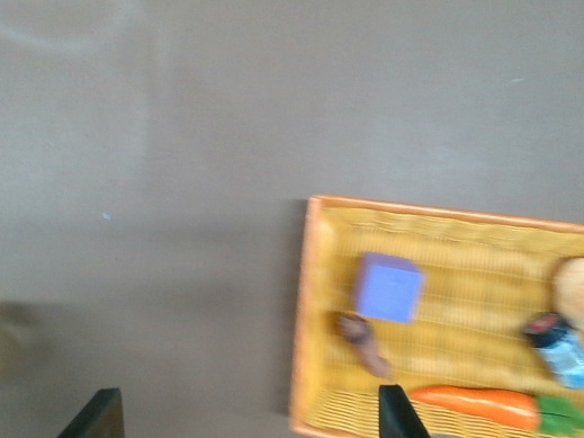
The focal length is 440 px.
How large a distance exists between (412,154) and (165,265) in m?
0.340

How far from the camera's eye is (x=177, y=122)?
55.2 centimetres

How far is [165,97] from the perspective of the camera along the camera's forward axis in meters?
0.551

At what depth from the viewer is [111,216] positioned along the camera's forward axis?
0.562 metres

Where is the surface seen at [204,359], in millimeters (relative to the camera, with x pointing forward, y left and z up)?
(560, 115, -184)

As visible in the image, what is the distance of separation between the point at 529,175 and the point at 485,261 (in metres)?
0.116

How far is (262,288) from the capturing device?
55.2 centimetres

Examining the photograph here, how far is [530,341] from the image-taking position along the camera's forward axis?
1.689 feet

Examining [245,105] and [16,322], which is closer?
[245,105]

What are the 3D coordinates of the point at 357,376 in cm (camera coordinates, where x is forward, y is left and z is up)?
(54.7, -8.3, -20.0)

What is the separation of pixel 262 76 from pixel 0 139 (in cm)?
36.0

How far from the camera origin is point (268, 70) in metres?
0.542

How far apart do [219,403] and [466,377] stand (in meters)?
0.317

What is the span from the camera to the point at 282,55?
0.541 m

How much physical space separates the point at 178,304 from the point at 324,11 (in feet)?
1.340

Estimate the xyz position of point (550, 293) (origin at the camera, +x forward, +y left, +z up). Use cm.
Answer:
(52.8, -31.3, -9.0)

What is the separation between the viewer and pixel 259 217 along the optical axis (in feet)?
1.800

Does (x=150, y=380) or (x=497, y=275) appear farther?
(x=150, y=380)

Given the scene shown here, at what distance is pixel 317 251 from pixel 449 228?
15.2cm

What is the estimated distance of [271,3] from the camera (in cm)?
53.8
